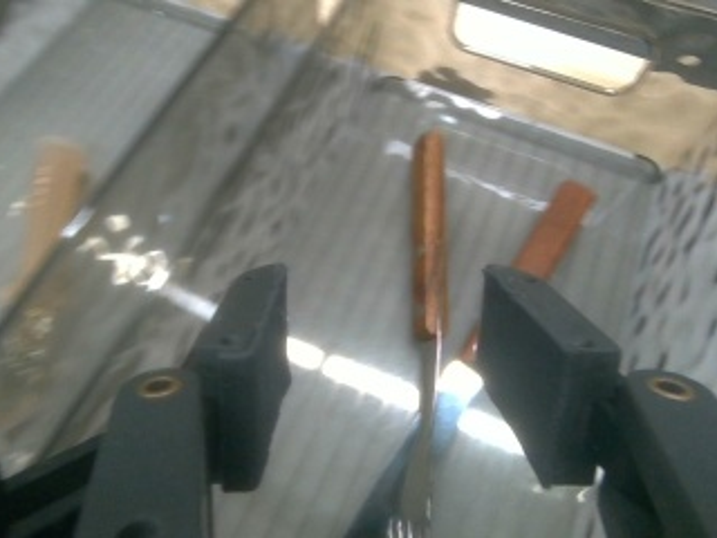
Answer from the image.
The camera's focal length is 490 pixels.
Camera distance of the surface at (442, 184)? 22.7 cm.
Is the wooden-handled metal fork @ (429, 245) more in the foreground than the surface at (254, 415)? Nope.
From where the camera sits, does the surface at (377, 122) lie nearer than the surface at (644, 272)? Nope.
